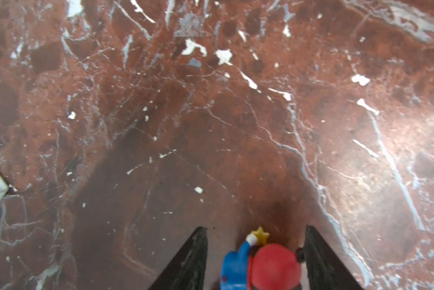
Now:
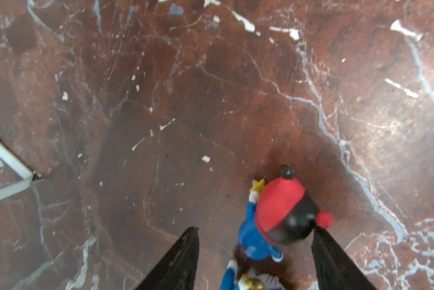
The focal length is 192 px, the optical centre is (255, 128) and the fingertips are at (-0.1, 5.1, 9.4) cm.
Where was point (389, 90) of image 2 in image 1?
[357, 148]
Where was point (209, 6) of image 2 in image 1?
[223, 64]
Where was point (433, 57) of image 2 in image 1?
[387, 128]
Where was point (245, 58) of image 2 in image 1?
[246, 108]
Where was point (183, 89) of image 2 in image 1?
[188, 125]
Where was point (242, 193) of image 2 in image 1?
[228, 226]
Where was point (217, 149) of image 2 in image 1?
[211, 181]
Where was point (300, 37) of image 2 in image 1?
[291, 99]
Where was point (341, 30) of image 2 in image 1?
[322, 99]
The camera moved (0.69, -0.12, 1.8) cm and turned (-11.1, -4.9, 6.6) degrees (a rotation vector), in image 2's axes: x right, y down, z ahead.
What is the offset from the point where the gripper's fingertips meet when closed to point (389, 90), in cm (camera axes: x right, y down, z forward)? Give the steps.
In image 1: (357, 148)
Lens distortion: small
With the camera's turn undone = (357, 148) rotated by (11.1, 4.9, -6.6) degrees = (379, 97)
Parallax in x = 379 - 389 = -10 px
Pixels from centre = 379 - 255 = 124 px
Depth = (focal length · move right - pixels from centre · move ahead) / parallax = (192 · 0.69 - 124 · 1.8) / (-10) = (132.48 - 223.2) / (-10) = -90.72 / (-10) = 9.1 cm
Right of the camera = (x - centre x) · depth / focal length = (389 - 255) · 9.1 / 192 = 6.4 cm
Down from the camera = (y - centre y) · depth / focal length = (90 - 128) · 9.1 / 192 = -1.8 cm
From the fingertips = (right, down, depth) - fingertips = (6.4, -1.8, 9.1) - (-0.1, 5.1, 9.4) = (6.5, -6.9, -0.3) cm
Is that point where the fingertips would close? no
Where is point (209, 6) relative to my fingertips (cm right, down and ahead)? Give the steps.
In image 1: (223, 64)
Lens distortion: small
With the camera's turn undone = (223, 64) rotated by (11.1, 4.9, -6.6) degrees = (228, 24)
Parallax in x = 228 - 209 = 19 px
Pixels from centre = 228 - 255 = -27 px
Depth = (focal length · move right - pixels from centre · move ahead) / parallax = (192 · 0.69 - (-27) · 1.8) / 19 = (132.48 - (-48.6)) / 19 = 181.08 / 19 = 9.5 cm
Right of the camera ≈ -2.3 cm
Down from the camera ≈ -5.7 cm
From the fingertips = (right, down, depth) - fingertips = (-2.3, -5.7, 9.5) - (-0.1, 5.1, 9.4) = (-2.2, -10.8, 0.1) cm
Is that point where the fingertips would close? no
